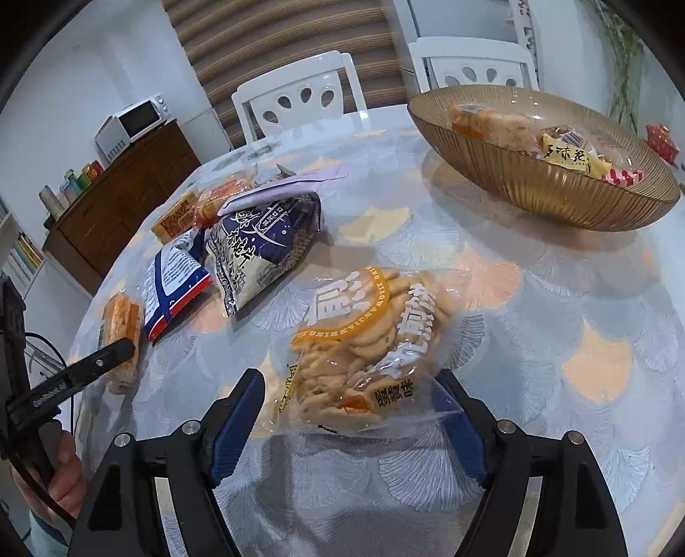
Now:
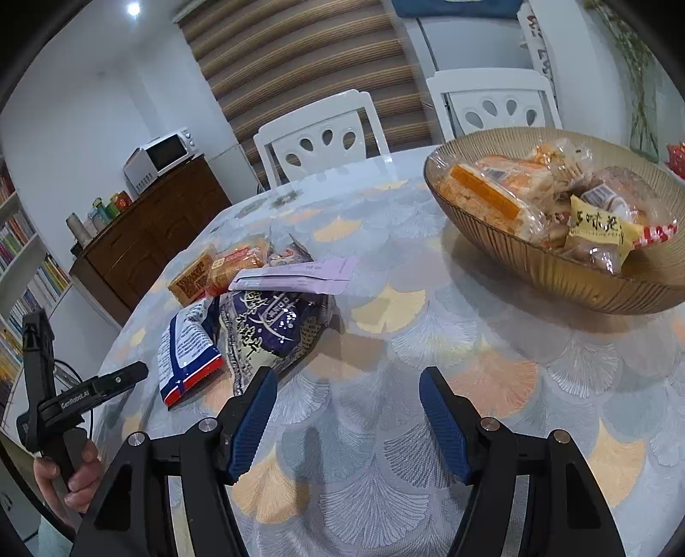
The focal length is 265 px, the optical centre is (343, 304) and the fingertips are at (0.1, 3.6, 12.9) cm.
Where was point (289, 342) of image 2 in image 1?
[282, 248]
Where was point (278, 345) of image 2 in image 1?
[272, 251]
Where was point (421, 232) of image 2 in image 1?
[401, 166]
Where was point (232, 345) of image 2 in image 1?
[221, 264]
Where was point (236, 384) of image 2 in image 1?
[227, 297]
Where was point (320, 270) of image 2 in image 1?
[316, 174]
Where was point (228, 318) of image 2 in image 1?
[217, 242]
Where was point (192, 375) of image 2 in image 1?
[178, 300]
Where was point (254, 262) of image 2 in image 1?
[242, 189]
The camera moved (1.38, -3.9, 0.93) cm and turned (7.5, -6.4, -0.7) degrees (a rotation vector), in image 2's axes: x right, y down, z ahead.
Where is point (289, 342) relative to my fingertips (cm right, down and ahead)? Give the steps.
Same point in image 1: (282, 248)
Lens distortion: small
With the camera's turn undone = (282, 248) rotated by (-7.5, 6.4, 0.7) degrees = (314, 284)
Shift in y = 284 - 342 = -58 px
Pixels from centre = 284 - 304 = -20 px
Depth = (focal length · move down - pixels from centre · move ahead) / shift = (265 · (-3.9) - (-20) · 0.93) / (-58) = (-1033.5 - (-18.6)) / (-58) = -1014.9 / (-58) = 17.5 cm
Right of the camera = (x - centre x) · depth / focal length = (289 - 343) · 17.5 / 265 = -3.6 cm
Down from the camera = (y - centre y) · depth / focal length = (342 - 304) · 17.5 / 265 = 2.5 cm
From the fingertips = (right, down, depth) - fingertips = (-3.6, 2.5, 17.5) - (0.1, 3.6, 12.9) = (-3.7, -1.1, 4.6) cm
If I closed now, would that point be between the fingertips? no
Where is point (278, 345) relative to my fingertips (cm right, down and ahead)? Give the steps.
Same point in image 1: (272, 251)
Lens distortion: small
With the camera's turn undone = (272, 251) rotated by (-7.5, 6.4, 0.7) degrees = (304, 287)
Shift in y = 287 - 345 = -58 px
Pixels from centre = 287 - 304 = -17 px
Depth = (focal length · move down - pixels from centre · move ahead) / shift = (265 · (-3.9) - (-17) · 0.93) / (-58) = (-1033.5 - (-15.81)) / (-58) = -1017.69 / (-58) = 17.5 cm
Right of the camera ≈ -4.4 cm
Down from the camera ≈ 2.8 cm
From the fingertips = (right, down, depth) - fingertips = (-4.4, 2.8, 17.5) - (0.1, 3.6, 12.9) = (-4.5, -0.8, 4.6) cm
If I closed now, would that point be between the fingertips? no
